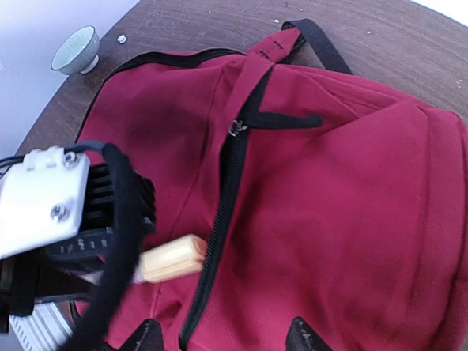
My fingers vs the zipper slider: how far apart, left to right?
right by 9 mm
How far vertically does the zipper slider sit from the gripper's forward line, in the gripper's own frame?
up by 59 mm
